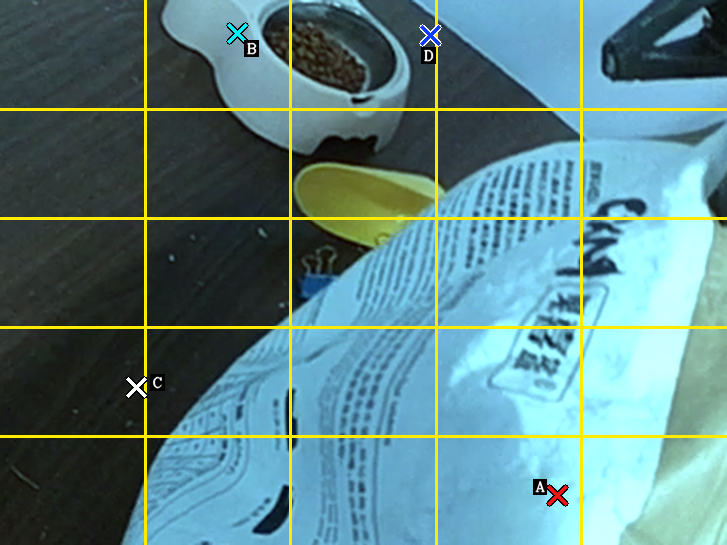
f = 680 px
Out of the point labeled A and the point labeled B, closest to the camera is the point labeled A.
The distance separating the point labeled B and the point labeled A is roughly 0.465 m.
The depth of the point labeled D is 0.689 m.
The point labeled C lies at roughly 0.356 m from the camera.
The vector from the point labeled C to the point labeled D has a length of 0.495 m.
